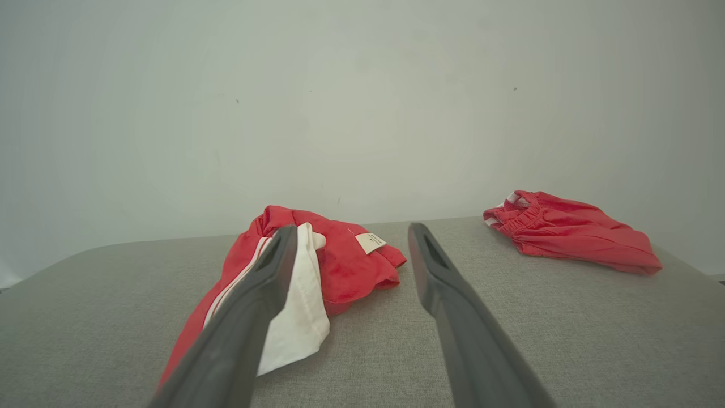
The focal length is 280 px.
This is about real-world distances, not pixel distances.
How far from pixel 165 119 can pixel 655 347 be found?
872 millimetres

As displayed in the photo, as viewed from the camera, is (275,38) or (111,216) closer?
(275,38)

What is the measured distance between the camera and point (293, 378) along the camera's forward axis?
0.224m

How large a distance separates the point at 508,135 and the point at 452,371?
0.619 metres

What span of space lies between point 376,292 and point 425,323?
0.066 meters

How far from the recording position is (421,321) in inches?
10.37

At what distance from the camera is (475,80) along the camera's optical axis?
540mm

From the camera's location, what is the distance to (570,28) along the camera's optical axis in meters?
0.496

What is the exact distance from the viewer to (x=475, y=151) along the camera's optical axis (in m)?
0.588

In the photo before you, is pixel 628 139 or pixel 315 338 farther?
pixel 628 139

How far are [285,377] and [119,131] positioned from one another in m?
0.747

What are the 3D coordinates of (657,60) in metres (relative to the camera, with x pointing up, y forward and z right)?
(0.321, 0.497, 0.579)

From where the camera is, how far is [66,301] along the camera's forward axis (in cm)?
35.9

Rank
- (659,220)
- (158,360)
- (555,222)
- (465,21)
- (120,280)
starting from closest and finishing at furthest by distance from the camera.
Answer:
(158,360) < (555,222) < (120,280) < (465,21) < (659,220)

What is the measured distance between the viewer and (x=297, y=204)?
0.666 meters

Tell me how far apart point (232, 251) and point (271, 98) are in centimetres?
40.6

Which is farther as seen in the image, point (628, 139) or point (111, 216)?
point (111, 216)

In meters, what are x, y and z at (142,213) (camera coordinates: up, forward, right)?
(0.029, 0.712, -0.583)

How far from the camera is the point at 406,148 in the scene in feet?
1.958

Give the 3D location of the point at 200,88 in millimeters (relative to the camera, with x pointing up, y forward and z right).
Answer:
(295, 585, -351)

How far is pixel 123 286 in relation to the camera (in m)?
0.373

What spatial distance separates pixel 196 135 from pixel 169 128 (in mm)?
68

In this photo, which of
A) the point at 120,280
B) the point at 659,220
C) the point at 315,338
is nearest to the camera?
the point at 315,338
